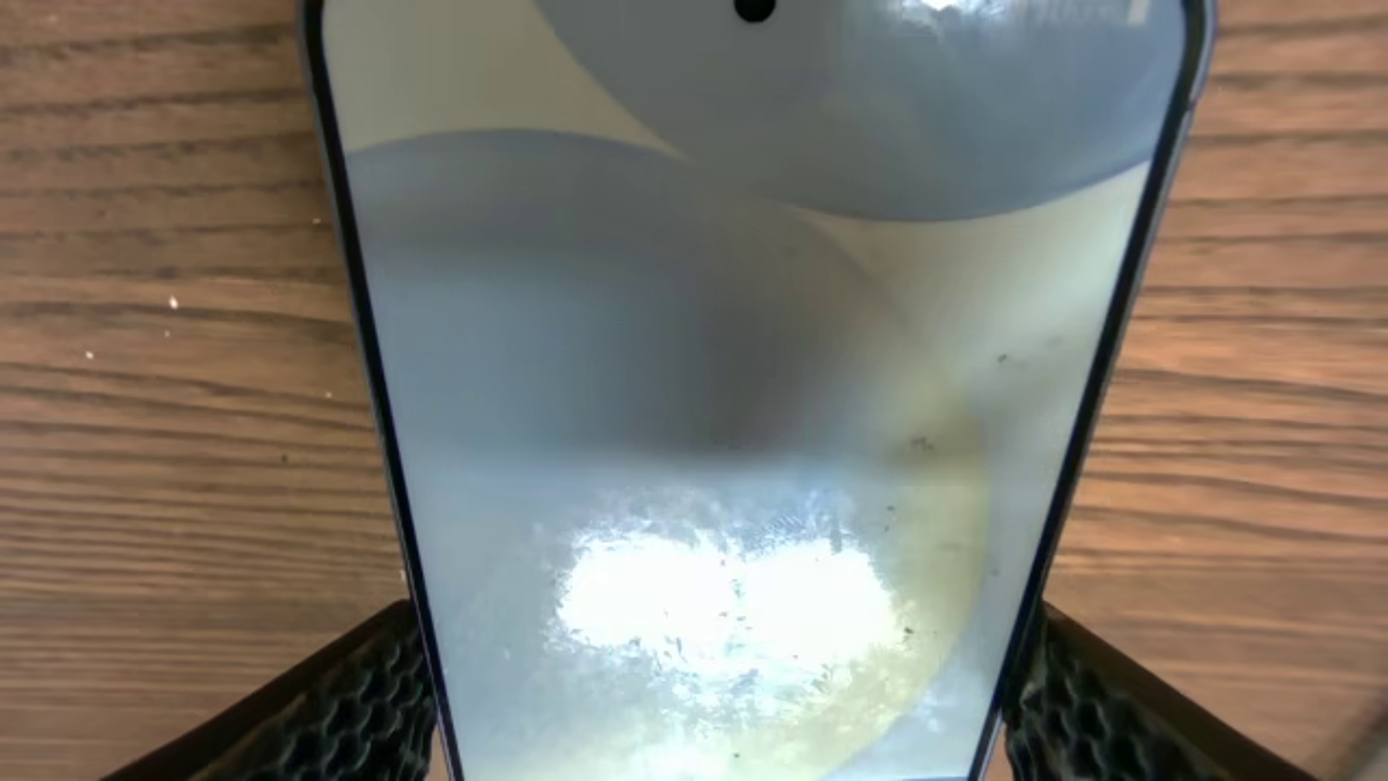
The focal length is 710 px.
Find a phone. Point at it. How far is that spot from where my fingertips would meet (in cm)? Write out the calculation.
Where the fingertips would meet: at (689, 641), depth ≈ 9.5 cm
Phone: at (749, 228), depth ≈ 6.4 cm
Forward = object depth - fingertip depth = 6.4 - 9.5 = -3.1 cm
Right of the fingertips ≈ 0.6 cm
Down from the fingertips ≈ -4.8 cm
Total distance = sqrt(forward^2 + right^2 + down^2) = sqrt((-3.1)^2 + 0.6^2 + (-4.8)^2) = 5.7 cm
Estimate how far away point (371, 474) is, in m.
0.13
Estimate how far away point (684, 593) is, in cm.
8.1
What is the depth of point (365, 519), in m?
0.14
